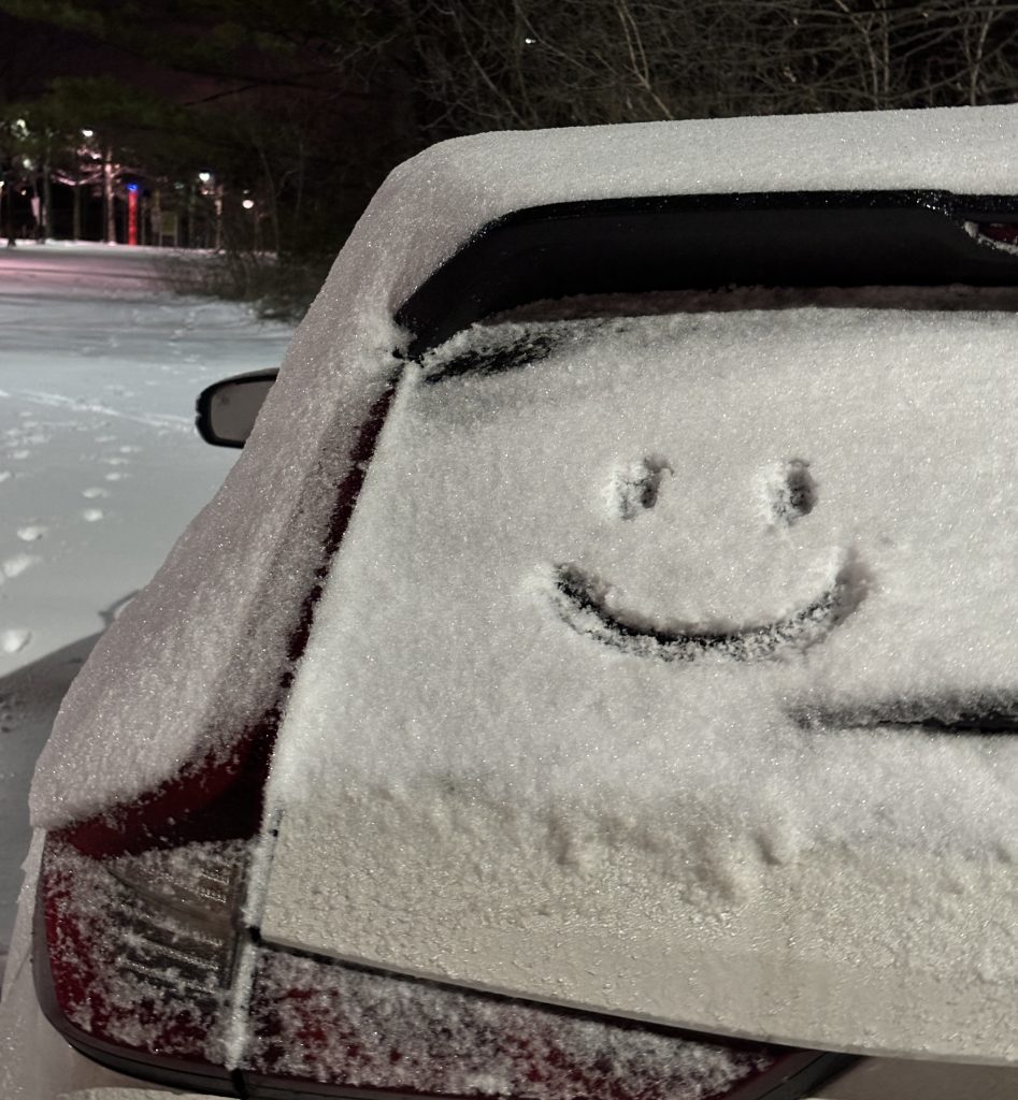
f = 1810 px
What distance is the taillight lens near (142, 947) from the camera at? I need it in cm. That's 170.0 cm.
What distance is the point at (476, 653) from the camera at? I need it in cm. That's 159.8 cm.
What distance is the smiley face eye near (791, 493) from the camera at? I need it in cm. That's 163.3 cm.
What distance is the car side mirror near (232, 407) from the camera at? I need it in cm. That's 315.4 cm.
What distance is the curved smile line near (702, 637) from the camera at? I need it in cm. That's 159.6 cm.
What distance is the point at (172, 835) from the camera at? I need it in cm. That's 165.6 cm.
